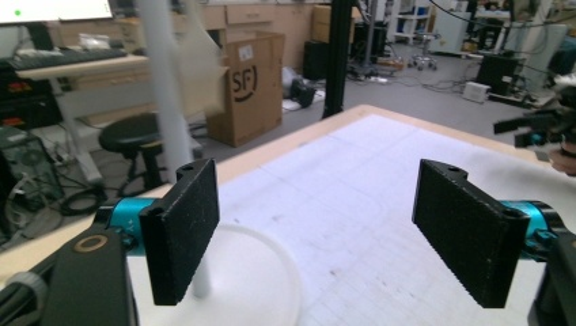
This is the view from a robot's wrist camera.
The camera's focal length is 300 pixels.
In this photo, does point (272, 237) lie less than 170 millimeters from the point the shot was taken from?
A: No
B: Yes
A: No
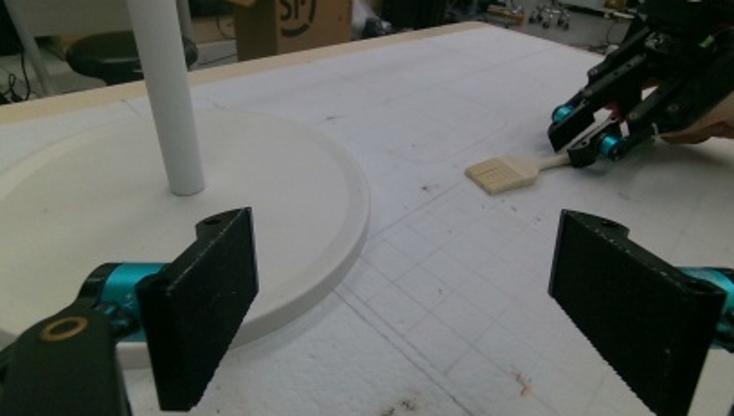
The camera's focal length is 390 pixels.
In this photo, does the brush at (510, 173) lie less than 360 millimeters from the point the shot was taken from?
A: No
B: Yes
B: Yes
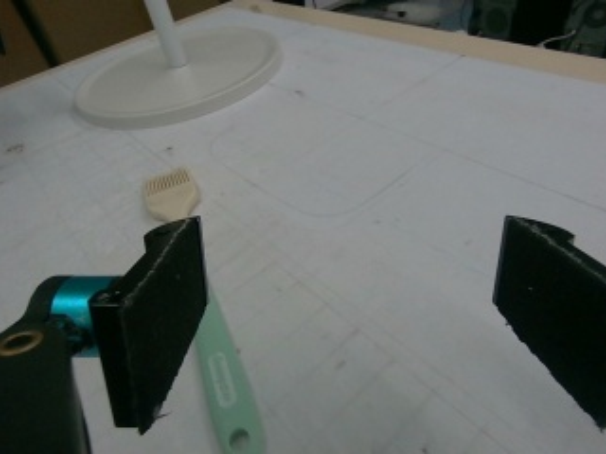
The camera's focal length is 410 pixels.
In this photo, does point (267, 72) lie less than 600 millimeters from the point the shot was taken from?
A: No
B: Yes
B: Yes
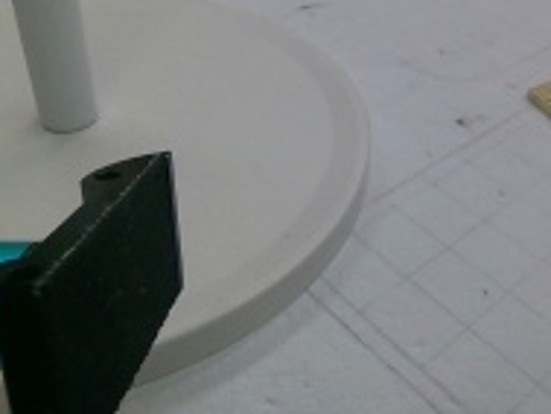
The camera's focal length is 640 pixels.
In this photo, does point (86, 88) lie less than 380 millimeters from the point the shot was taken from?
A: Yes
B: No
A: Yes
